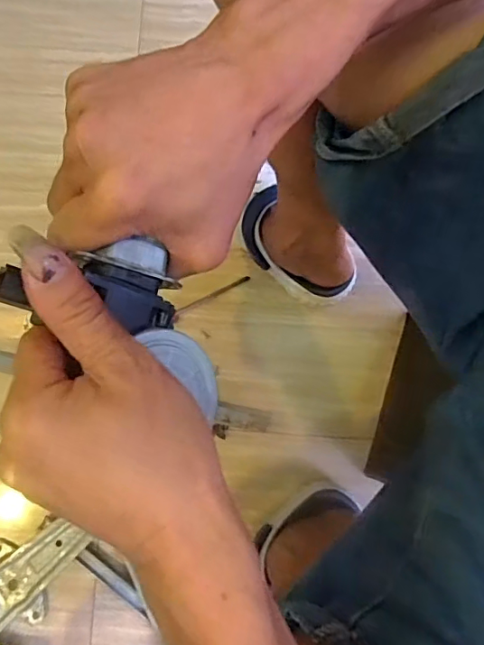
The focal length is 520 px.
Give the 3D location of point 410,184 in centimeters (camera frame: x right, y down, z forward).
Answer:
(11.0, -9.5, 37.1)

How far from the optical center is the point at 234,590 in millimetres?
189

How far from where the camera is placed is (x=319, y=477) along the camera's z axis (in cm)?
68.5

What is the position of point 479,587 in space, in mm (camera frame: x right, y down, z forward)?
(136, 157, 339)

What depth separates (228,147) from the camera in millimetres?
216

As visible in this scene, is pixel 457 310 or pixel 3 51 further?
pixel 3 51

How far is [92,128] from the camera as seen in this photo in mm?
197

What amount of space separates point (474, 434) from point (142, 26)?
2.325 ft

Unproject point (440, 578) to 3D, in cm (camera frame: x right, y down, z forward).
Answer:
(11.6, 15.6, 34.3)

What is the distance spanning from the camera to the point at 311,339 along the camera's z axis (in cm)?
71.9

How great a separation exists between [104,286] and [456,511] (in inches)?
11.57

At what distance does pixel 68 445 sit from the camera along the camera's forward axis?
0.588 ft

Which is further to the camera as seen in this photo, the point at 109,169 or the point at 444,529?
the point at 444,529

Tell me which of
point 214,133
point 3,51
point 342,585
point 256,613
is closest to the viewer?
point 256,613

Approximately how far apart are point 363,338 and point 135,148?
0.57m

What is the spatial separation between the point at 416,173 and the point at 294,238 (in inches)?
9.57

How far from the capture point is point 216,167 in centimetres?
21.5

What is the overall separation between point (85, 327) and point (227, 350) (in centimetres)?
49.6

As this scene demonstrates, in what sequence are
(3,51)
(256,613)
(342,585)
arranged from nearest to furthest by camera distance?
1. (256,613)
2. (342,585)
3. (3,51)

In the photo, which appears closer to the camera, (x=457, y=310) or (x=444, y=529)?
(x=444, y=529)

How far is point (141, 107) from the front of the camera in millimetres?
204

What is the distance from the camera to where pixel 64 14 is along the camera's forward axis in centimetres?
73.3

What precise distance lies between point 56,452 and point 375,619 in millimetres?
234
